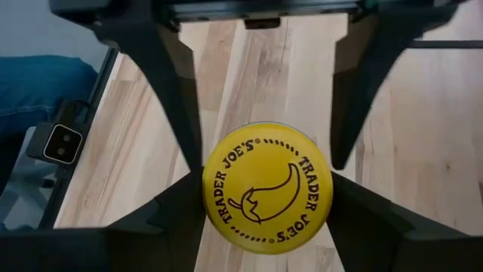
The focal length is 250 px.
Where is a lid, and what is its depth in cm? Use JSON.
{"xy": [267, 177], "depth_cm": 8.8}
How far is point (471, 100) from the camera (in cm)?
30.4
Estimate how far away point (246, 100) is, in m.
0.338
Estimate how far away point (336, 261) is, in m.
0.261
